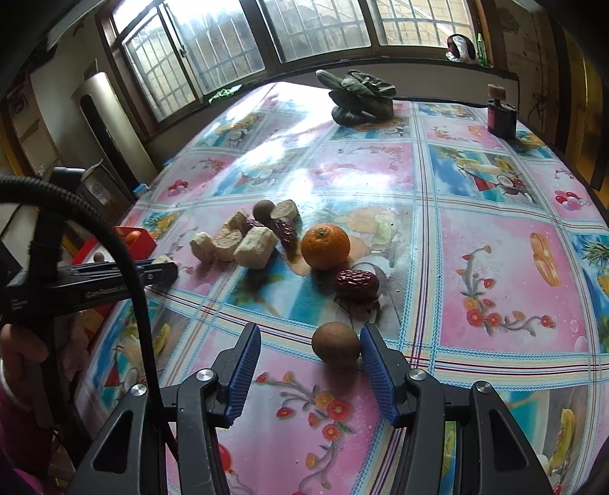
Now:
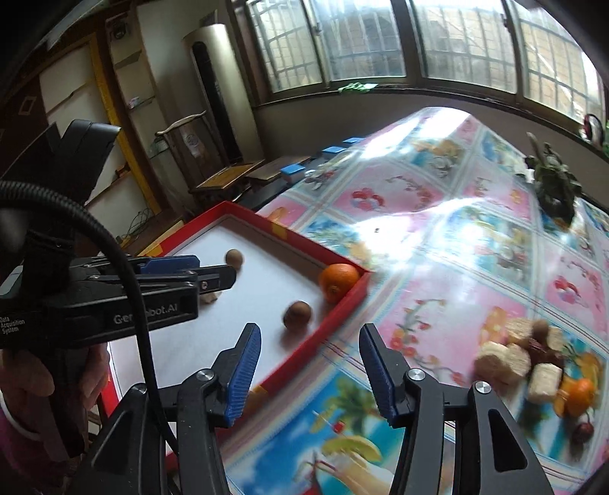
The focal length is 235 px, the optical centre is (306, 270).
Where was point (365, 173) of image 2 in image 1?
[178, 170]
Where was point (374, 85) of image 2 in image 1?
[239, 86]
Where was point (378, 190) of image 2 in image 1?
[185, 177]
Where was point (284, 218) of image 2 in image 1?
[131, 223]
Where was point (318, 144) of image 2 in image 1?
hidden
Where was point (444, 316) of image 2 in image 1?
[193, 236]
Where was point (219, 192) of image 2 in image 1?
hidden
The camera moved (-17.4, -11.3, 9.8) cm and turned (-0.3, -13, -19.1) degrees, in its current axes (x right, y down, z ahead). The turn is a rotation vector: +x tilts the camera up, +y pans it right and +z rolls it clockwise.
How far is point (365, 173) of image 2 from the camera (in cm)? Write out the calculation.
In image 1: (178, 170)
Lens distortion: too large to triangulate
Depth by eye: about 32.6 cm
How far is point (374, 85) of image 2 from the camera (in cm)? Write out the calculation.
In image 1: (239, 86)
Lens distortion: too large to triangulate
Depth by eye: about 104.7 cm
